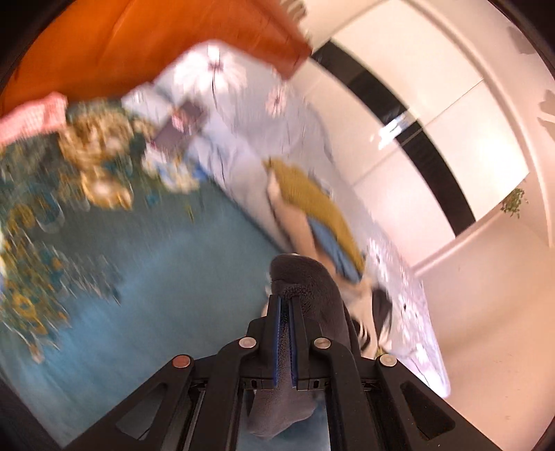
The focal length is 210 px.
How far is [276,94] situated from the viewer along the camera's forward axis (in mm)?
681

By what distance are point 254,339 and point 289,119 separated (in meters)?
0.931

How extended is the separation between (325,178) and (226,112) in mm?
755

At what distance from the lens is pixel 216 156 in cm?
48.2

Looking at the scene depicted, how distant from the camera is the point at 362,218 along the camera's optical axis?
118.8 cm

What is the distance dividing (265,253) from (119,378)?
0.393 meters

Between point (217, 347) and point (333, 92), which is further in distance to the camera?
point (333, 92)

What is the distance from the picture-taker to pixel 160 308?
0.867 feet

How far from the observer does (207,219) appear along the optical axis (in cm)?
42.7

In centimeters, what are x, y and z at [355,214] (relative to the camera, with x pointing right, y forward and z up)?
(41.8, 113.0, 16.3)

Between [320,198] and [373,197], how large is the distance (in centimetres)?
116.6

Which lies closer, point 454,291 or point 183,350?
point 183,350

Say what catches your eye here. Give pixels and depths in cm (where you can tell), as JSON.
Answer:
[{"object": "white wardrobe", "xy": [416, 104], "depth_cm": 105.6}, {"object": "teal bedspread", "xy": [156, 260], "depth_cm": 30.0}, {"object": "pale floral sheet", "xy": [243, 115], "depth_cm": 54.9}, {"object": "orange headboard", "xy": [121, 45]}, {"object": "grey fleece", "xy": [305, 278]}]

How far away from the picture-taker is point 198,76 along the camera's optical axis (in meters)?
0.411

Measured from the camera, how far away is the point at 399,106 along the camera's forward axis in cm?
111.6

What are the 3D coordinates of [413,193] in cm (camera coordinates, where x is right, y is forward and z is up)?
(102.5, 138.0, 38.5)

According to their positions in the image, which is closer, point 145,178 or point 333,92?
point 145,178

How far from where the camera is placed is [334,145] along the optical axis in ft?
4.616
